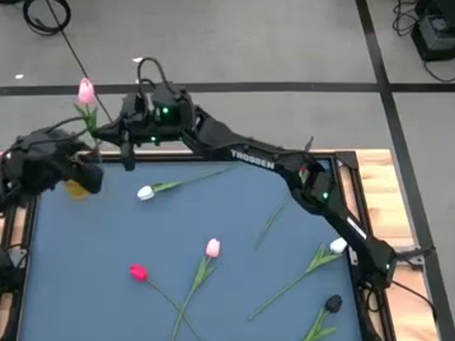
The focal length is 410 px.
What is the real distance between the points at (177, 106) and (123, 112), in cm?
11.0
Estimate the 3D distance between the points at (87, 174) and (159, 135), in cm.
17.1
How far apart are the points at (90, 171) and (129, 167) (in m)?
0.077
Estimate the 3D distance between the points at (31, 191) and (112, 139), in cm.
21.2
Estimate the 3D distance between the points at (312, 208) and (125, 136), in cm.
41.2
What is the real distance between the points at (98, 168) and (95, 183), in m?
0.031
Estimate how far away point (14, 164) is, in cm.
71.1
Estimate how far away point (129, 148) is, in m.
0.809
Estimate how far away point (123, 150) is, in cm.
80.4
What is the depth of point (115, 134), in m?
0.850
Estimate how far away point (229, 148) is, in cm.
81.2
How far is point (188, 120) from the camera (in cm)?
81.2
